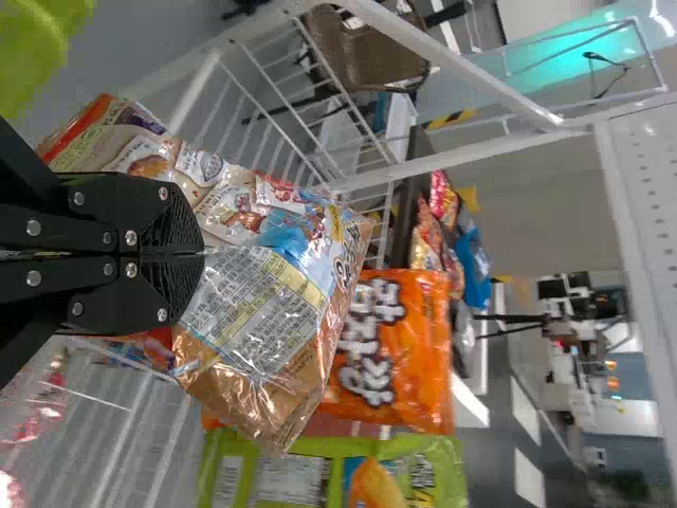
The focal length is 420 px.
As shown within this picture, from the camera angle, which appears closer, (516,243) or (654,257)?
(654,257)

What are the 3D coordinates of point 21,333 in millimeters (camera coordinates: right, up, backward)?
(-73, -19, -94)

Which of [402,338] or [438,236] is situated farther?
[438,236]

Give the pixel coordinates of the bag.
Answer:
(264, 307)

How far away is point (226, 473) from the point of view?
34.6 cm

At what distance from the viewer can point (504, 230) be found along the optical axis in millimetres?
2176

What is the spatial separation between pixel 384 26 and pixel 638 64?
1921mm

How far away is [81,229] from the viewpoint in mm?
107

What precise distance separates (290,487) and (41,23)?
367 millimetres

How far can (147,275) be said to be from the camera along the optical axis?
0.457ft

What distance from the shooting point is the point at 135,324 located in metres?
0.129

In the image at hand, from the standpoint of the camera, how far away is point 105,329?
116mm

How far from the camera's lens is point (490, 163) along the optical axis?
1942 mm

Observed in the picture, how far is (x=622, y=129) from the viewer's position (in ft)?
1.402

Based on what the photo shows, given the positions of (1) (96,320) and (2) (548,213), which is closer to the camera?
(1) (96,320)

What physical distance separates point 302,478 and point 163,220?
0.888 feet

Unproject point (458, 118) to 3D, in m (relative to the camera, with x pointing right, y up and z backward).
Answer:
(0.654, 0.760, -2.361)

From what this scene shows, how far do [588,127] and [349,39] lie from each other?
1.788 metres
